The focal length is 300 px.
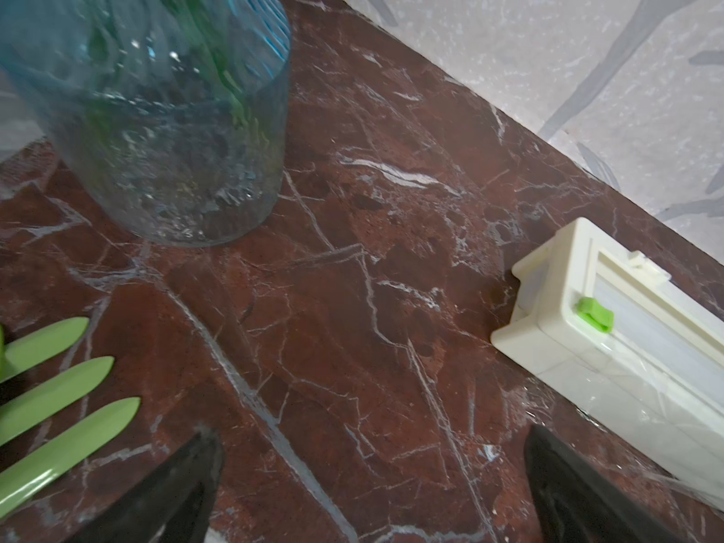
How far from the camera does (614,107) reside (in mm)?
359

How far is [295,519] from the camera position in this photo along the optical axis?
170 millimetres

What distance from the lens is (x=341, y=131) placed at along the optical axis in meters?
0.293

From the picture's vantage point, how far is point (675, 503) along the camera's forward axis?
239 millimetres

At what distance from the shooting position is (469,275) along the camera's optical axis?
26.9 centimetres

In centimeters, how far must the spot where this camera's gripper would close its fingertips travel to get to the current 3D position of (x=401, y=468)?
12.2

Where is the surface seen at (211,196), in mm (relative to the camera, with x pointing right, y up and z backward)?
(-83, 39, -173)

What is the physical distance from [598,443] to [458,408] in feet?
0.423

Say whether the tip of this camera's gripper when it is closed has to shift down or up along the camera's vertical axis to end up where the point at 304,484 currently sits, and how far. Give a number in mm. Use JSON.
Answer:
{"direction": "down", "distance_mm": 65}

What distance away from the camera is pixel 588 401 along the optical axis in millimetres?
233

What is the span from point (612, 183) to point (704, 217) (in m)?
0.124

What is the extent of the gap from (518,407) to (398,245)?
0.153 metres

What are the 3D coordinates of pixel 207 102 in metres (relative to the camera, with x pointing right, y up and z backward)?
(-0.065, 0.067, -0.130)

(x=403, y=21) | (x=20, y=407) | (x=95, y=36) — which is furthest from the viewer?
(x=403, y=21)

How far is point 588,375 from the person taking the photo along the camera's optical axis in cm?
21.0

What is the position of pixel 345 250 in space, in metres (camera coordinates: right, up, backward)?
(-0.013, 0.016, -0.244)

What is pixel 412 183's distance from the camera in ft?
0.961

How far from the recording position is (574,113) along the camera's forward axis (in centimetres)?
38.1

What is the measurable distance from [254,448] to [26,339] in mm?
131

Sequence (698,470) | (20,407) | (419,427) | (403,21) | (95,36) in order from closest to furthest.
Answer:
(95,36), (20,407), (419,427), (698,470), (403,21)

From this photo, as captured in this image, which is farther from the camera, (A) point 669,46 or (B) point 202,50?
(A) point 669,46

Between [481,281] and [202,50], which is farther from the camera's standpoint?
[481,281]

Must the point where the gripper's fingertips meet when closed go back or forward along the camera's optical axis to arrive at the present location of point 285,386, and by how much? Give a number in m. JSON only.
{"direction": "forward", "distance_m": 0.099}

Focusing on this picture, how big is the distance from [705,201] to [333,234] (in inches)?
19.68

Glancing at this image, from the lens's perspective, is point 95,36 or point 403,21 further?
point 403,21

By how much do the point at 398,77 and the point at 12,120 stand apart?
1.079 ft

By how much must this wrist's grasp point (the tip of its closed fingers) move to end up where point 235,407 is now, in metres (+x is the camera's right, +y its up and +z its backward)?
(-0.078, -0.025, -0.087)
